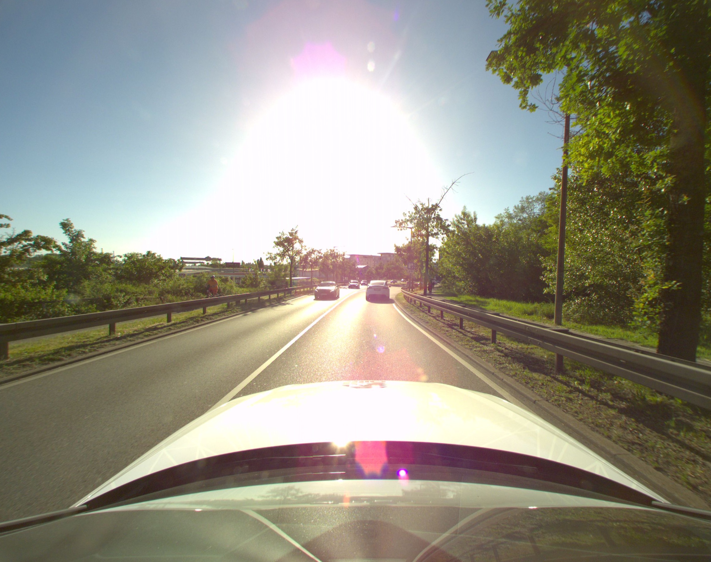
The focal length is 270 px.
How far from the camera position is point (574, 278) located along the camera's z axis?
9917mm

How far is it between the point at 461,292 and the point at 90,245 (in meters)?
24.4

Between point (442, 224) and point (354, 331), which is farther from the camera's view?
point (442, 224)

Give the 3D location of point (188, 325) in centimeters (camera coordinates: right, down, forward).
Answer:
(-557, 147, 862)

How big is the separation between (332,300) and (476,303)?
1061 centimetres

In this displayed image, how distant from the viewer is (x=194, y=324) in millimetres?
8936

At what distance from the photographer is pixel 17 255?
32.2 feet

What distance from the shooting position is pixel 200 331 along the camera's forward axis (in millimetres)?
8030

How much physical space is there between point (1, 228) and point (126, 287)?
13.7ft

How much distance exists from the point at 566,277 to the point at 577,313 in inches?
57.8

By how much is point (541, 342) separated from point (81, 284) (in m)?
16.4

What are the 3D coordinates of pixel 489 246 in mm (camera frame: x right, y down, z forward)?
(10865, -2706, 22360)

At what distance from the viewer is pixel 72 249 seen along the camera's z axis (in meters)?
12.8

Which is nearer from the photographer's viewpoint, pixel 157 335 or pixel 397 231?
pixel 157 335

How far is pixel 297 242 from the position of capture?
29337mm

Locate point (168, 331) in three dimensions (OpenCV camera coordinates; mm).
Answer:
(-5571, 1477, 7727)

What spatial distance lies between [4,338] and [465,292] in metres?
24.1

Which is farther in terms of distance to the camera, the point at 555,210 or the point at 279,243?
the point at 279,243

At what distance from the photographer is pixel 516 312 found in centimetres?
1236

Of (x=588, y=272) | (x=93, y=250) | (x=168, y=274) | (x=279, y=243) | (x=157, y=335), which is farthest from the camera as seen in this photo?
(x=279, y=243)

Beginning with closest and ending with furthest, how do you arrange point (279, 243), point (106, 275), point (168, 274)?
1. point (106, 275)
2. point (168, 274)
3. point (279, 243)

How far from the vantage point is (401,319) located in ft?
35.6

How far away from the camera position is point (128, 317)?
680 cm
